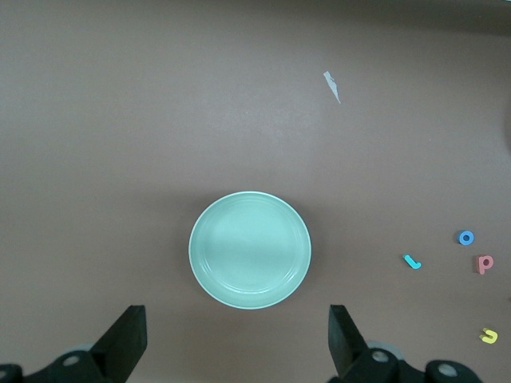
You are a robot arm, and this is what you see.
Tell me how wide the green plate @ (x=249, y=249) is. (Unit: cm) 19.7 cm.
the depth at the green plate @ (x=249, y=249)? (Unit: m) 0.523 m.
